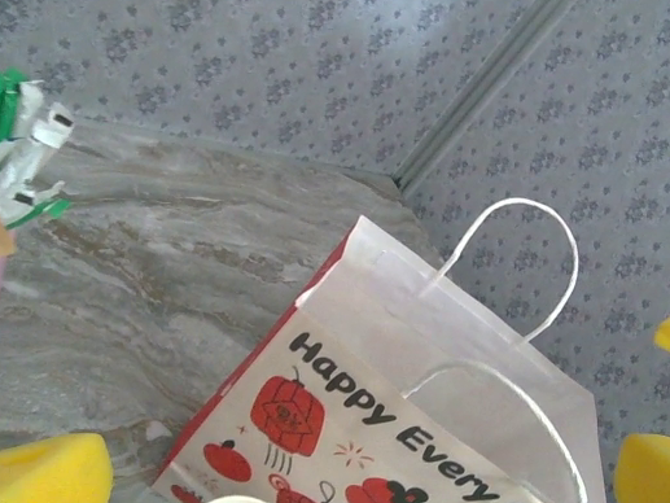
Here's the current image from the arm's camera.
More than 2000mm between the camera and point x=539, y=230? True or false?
false
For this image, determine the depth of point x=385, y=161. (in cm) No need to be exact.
104cm
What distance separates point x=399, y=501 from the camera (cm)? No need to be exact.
29cm
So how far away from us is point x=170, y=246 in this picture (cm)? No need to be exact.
60cm
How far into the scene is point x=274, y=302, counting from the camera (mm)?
626mm
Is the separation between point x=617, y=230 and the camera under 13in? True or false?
false
